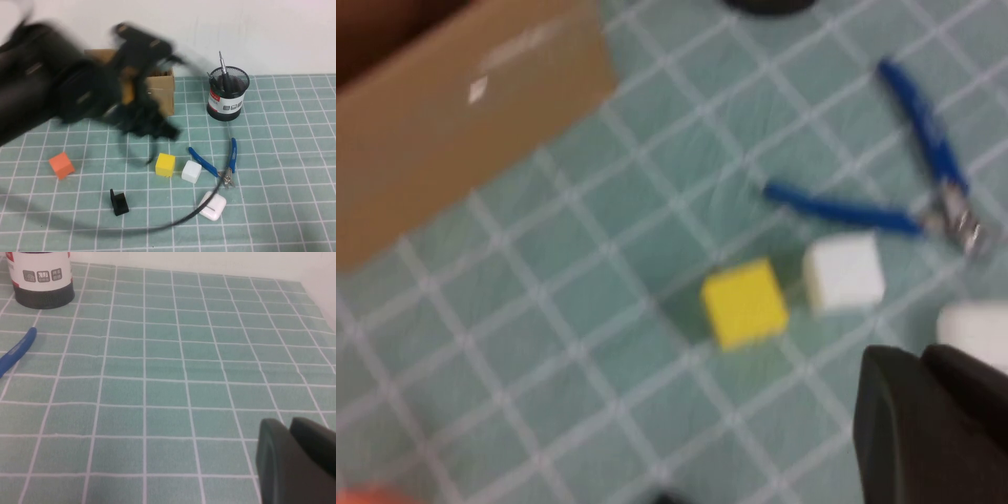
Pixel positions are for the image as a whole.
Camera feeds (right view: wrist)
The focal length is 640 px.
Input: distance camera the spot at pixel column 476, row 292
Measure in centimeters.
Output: 35.8 cm.
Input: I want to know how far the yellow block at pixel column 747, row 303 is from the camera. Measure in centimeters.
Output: 31.2 cm.
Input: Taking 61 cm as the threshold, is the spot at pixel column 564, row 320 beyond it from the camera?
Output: No.
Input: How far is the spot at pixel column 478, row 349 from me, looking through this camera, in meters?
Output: 0.350 m.
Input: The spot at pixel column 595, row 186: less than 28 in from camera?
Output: Yes.
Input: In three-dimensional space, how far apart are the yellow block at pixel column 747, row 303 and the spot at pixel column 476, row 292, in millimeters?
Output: 153 mm.
